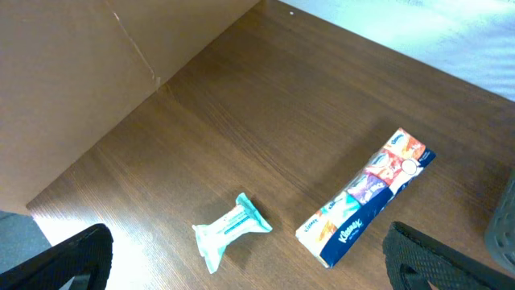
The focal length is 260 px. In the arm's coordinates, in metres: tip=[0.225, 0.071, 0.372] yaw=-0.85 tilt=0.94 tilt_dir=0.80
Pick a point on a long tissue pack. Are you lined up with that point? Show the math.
Long tissue pack: pixel (331, 229)
Spot straight below the gripper: (280, 270)
Offset right in the image ≈ 0.082 m
Offset up in the image ≈ 0.056 m
Image right, in the arm's axes = (cos(yaw), sin(yaw)) = (cos(-0.85), sin(-0.85)) = (0.660, -0.751)
Image up, in the arm's axes = (-sin(yaw), cos(yaw)) = (0.751, 0.660)
Move = offset right * image right + offset up * image up = 0.082 * (0.660, -0.751) + 0.056 * (0.751, 0.660) = (0.096, -0.025) m
Target = tip + move = (0.225, 0.071) + (0.096, -0.025) = (0.321, 0.046) m
Distance to move = sqrt(0.096^2 + (-0.025)^2) = 0.099 m
Lined up (within 0.02 m)? 0.099 >= 0.02, so no
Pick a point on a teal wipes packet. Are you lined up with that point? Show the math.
Teal wipes packet: pixel (242, 221)
Spot straight below the gripper: (280, 270)
Offset right in the image ≈ -0.060 m
Offset up in the image ≈ 0.074 m
Image right, in the arm's axes = (cos(yaw), sin(yaw)) = (cos(-0.85), sin(-0.85)) = (0.660, -0.751)
Image up, in the arm's axes = (-sin(yaw), cos(yaw)) = (0.751, 0.660)
Move = offset right * image right + offset up * image up = -0.060 * (0.660, -0.751) + 0.074 * (0.751, 0.660) = (0.016, 0.094) m
Target = tip + move = (0.225, 0.071) + (0.016, 0.094) = (0.241, 0.165) m
Distance to move = sqrt(0.016^2 + 0.094^2) = 0.095 m
Lined up (within 0.02 m)? 0.095 >= 0.02, so no
